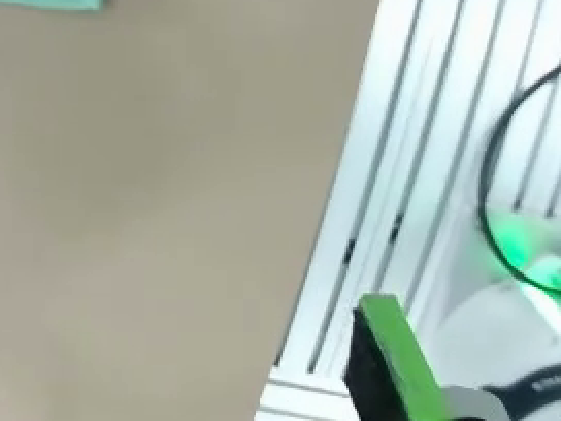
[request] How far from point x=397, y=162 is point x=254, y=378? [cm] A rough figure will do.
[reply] About 20 centimeters.
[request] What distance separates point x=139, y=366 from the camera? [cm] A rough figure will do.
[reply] About 46 centimeters.
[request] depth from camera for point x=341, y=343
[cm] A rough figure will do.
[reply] About 62 centimeters.
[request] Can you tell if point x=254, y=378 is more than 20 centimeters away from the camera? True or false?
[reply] True.
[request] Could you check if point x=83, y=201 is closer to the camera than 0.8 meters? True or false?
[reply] True.
